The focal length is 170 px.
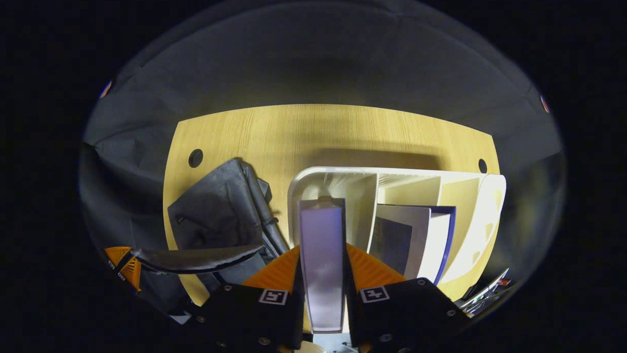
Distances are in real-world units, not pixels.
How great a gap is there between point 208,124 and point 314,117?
306mm

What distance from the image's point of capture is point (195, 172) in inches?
14.29

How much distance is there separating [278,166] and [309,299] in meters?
0.300

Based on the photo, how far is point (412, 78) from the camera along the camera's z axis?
0.192 meters

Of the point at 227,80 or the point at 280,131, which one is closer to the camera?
the point at 227,80

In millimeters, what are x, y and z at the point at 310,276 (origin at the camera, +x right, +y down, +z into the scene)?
(-3, 83, 100)

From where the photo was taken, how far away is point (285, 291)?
67mm

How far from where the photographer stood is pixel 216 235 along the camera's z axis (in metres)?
0.296

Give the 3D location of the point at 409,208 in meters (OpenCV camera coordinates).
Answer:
(0.083, 0.031, 0.123)

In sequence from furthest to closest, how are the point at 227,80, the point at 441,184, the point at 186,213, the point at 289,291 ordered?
the point at 186,213
the point at 227,80
the point at 441,184
the point at 289,291

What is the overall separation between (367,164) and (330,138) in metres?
0.103

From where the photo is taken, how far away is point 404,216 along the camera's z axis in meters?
0.131

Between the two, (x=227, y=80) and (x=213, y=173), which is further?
(x=213, y=173)

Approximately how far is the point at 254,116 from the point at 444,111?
490mm

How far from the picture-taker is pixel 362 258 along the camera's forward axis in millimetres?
107

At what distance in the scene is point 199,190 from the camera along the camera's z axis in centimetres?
32.1

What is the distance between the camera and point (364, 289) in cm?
6.4

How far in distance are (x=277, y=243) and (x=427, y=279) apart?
0.286 metres

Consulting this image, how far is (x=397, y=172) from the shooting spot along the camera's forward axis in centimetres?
14.9

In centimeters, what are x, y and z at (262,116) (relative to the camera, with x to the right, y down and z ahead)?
(-12.8, -16.9, 37.3)

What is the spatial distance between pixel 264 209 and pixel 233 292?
25.6cm

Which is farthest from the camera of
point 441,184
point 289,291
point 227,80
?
point 227,80

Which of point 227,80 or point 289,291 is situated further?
point 227,80
